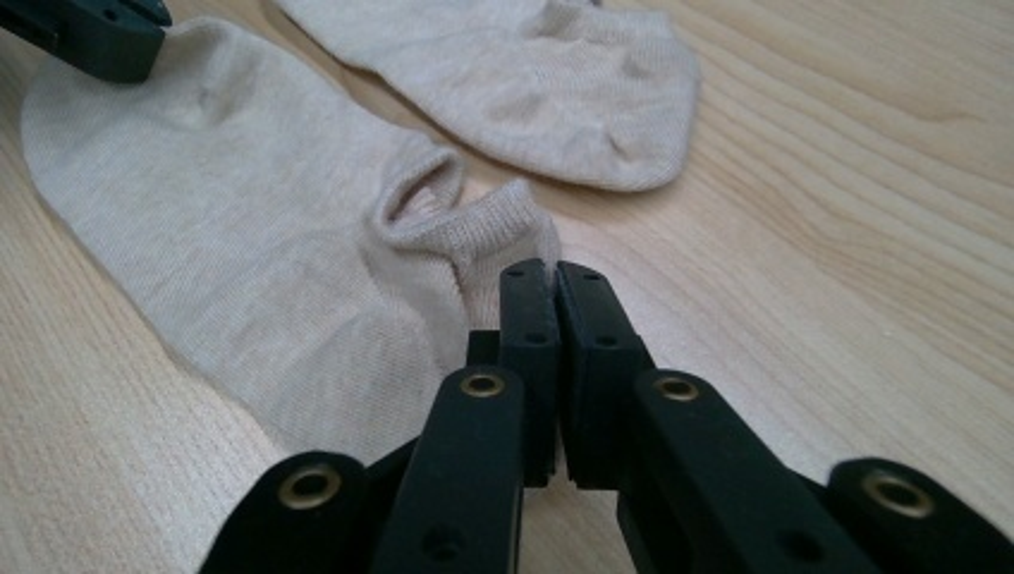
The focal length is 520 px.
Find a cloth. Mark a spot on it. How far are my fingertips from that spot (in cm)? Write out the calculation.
Where the fingertips would meet: pixel (547, 317), depth ≈ 11.2 cm
Cloth: pixel (553, 80), depth ≈ 15.7 cm
Forward = object depth - fingertip depth = 15.7 - 11.2 = 4.5 cm
Right of the fingertips ≈ 0.6 cm
Down from the fingertips ≈ -6.9 cm
Total distance = sqrt(forward^2 + right^2 + down^2) = sqrt(4.5^2 + 0.6^2 + (-6.9)^2) = 8.3 cm
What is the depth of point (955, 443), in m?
0.111
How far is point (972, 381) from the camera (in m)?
0.118
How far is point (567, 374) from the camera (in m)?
0.078
